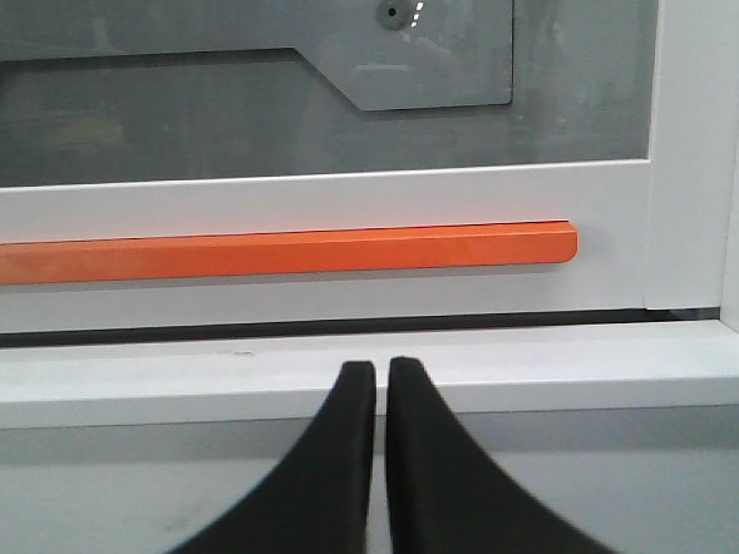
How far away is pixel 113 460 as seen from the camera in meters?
0.410

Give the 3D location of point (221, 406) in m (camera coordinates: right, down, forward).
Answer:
(-0.092, 0.081, 0.393)

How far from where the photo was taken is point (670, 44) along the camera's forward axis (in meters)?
0.377

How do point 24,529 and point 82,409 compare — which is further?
point 24,529

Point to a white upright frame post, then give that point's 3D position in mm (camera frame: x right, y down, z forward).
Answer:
(694, 146), at (210, -85, 396)

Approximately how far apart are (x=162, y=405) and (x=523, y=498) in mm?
354

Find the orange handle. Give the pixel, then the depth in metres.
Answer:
[274,253], 0.409 metres

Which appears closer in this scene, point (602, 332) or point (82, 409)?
point (82, 409)

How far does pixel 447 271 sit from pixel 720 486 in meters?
0.224

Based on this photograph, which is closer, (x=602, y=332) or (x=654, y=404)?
(x=654, y=404)

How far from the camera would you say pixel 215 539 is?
0.065 metres

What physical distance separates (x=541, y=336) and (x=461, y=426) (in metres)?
0.353

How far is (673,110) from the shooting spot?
39.0cm

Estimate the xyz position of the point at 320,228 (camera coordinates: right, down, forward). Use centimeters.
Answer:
(-3.3, -3.3, 42.5)

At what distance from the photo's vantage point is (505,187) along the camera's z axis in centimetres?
41.5

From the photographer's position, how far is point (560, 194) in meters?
0.415

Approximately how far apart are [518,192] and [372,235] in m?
0.103

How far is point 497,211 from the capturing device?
1.380ft

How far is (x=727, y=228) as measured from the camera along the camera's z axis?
414 mm
